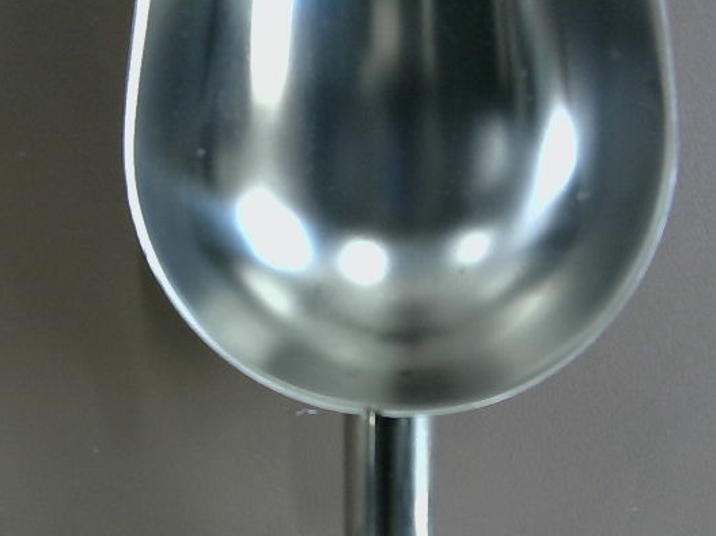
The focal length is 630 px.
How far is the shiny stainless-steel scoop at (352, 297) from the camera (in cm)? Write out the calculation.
True size ≈ 10.4 cm
Opposite edges: (170, 297), (627, 297)
Size in pixels = 627 − 170 = 457 px
Distance = focal length × true size / size in pixels = 630 × 10.4 / 457 = 14.3 cm
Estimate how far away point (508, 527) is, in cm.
17.9
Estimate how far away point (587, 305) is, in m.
0.14
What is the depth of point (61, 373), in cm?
16.8
